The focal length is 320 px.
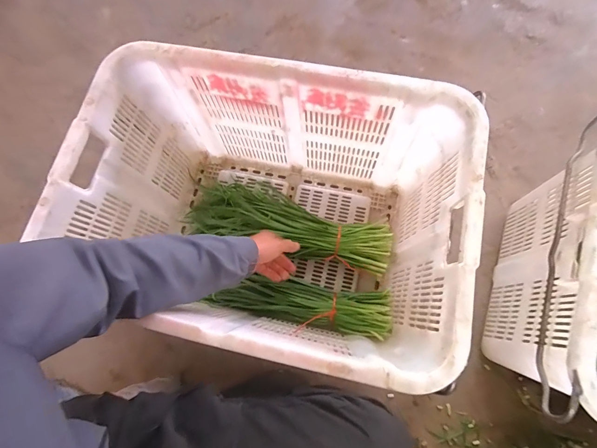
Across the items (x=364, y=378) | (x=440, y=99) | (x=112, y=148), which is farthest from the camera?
(x=112, y=148)

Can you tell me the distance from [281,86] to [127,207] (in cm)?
40.5

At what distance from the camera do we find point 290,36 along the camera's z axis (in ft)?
3.349

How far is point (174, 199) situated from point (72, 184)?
11.44 inches

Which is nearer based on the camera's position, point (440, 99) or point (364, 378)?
point (364, 378)

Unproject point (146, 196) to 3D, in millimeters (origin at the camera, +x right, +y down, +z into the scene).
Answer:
(-344, -62, 720)

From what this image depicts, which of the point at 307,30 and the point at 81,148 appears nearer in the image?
the point at 81,148

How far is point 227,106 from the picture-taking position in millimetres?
683

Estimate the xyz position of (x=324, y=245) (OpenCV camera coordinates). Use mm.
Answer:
(61, 49, 742)

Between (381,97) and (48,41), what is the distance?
1289 mm

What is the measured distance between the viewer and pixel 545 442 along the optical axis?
0.685 meters

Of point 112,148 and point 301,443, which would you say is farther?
point 112,148

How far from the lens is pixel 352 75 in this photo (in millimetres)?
535

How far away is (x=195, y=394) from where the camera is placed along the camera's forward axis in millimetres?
423

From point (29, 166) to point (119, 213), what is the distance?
554 millimetres

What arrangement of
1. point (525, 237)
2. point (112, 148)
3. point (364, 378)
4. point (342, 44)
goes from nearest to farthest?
point (364, 378) < point (112, 148) < point (525, 237) < point (342, 44)

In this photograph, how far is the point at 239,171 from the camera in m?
0.885

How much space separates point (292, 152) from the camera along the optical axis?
2.705 feet

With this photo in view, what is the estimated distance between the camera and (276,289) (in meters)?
0.714

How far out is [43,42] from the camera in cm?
115.8

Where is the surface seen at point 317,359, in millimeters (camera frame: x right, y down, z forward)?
(26, 181, 426)

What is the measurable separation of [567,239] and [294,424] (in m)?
0.531

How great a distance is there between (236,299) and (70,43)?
1.165 metres
